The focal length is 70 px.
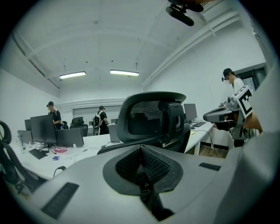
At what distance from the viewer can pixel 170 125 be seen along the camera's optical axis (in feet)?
0.576

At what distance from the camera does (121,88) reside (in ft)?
11.912

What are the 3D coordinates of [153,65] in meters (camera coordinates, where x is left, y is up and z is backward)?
(-0.639, 2.343, -2.807)

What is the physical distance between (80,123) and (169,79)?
3.255 metres

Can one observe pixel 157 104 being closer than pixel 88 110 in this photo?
Yes

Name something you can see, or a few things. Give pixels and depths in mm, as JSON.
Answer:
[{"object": "walls", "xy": [192, 83], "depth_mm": 1582}]

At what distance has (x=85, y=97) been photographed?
9.438 ft

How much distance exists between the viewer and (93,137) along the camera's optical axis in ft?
3.385

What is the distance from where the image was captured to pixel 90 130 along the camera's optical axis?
264.5cm

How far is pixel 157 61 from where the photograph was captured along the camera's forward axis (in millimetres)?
2551

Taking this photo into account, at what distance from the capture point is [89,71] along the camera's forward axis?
2.432 metres

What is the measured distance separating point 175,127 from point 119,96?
3768 mm

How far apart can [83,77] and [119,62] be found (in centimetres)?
217.2

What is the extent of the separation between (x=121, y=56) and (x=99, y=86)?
6.396ft

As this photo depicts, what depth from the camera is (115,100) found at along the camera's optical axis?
348.3cm

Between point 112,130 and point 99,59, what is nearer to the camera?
point 112,130

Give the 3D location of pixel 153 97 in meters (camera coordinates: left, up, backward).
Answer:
(-0.040, 0.044, -0.186)

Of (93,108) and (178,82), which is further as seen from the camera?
(93,108)
